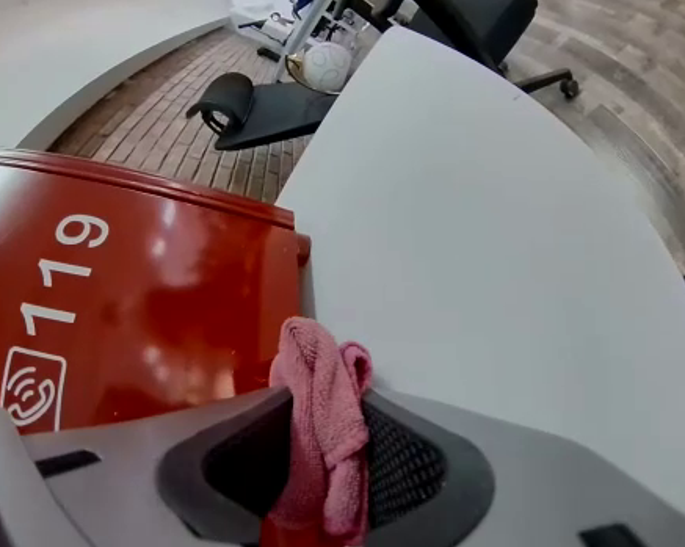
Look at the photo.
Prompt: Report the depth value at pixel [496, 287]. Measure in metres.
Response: 0.081 metres.

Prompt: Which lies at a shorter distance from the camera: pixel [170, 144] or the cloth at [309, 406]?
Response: The cloth at [309, 406].

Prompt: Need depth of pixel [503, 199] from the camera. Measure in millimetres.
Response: 82 millimetres.

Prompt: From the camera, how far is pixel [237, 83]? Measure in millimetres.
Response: 609 millimetres.

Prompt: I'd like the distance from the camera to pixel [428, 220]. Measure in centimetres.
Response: 11.3 centimetres.

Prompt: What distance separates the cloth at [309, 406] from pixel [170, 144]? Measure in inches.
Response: 38.0 inches.

